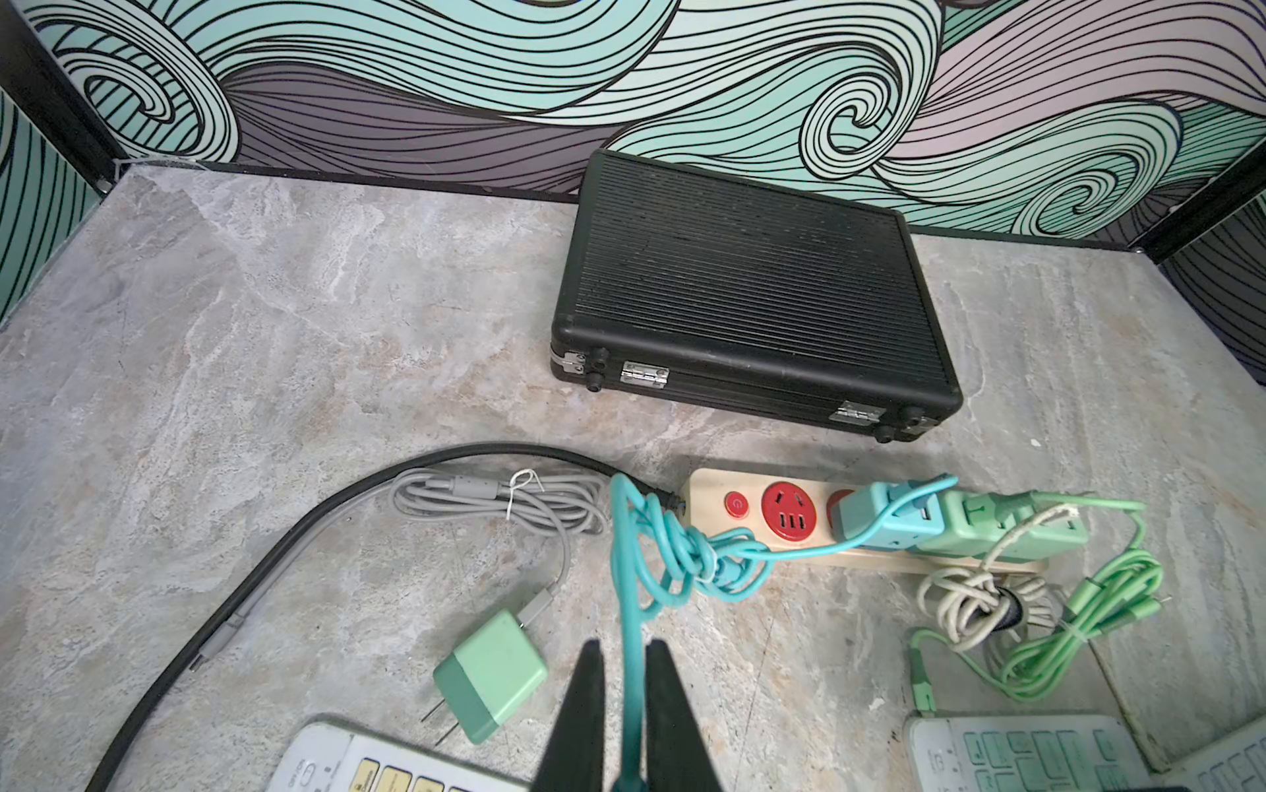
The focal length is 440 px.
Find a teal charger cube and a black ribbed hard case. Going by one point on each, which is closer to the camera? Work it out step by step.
Teal charger cube: pixel (490, 674), depth ≈ 22.7 cm
Black ribbed hard case: pixel (745, 295), depth ≈ 33.1 cm
Comparison: 22.7 < 33.1
Closer to the camera: teal charger cube
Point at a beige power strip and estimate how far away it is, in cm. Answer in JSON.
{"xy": [727, 501], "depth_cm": 28.5}
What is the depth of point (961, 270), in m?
0.486
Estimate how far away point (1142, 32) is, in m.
0.403
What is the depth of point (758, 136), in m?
0.456
